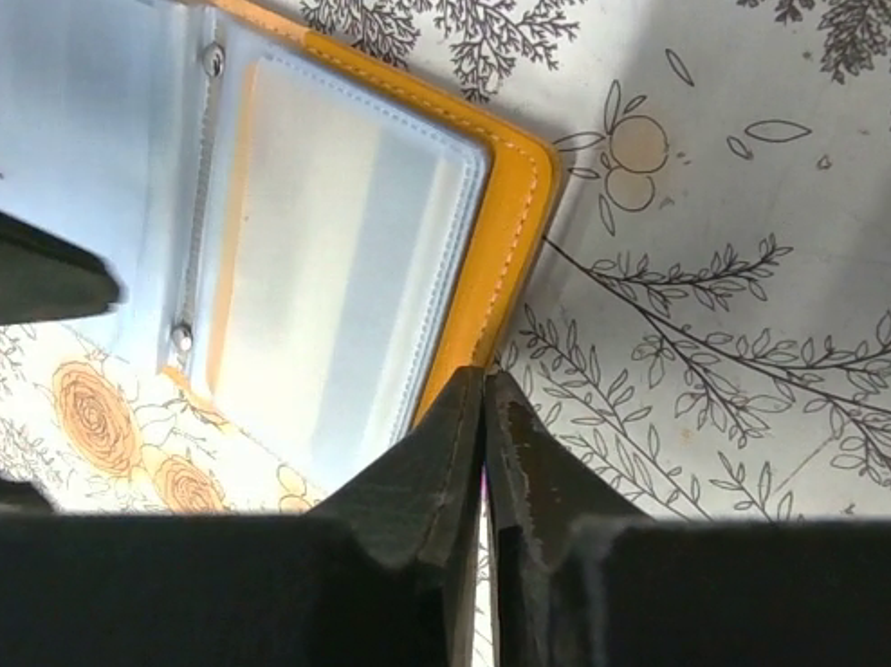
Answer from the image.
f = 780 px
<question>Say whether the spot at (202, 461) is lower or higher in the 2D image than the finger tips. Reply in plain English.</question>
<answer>In the 2D image, the spot at (202, 461) appears lower than the finger tips.</answer>
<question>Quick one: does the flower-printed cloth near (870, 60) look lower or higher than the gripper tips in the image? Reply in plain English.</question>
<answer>In the image, the flower-printed cloth near (870, 60) appears higher than the gripper tips.</answer>
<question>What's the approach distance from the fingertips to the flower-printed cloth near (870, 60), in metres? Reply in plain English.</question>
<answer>For the fingertips to be even with the flower-printed cloth, the arm must advance 0.014 m.</answer>
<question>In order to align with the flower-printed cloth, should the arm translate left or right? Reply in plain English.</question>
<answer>The flower-printed cloth lies to the gripper's right.</answer>
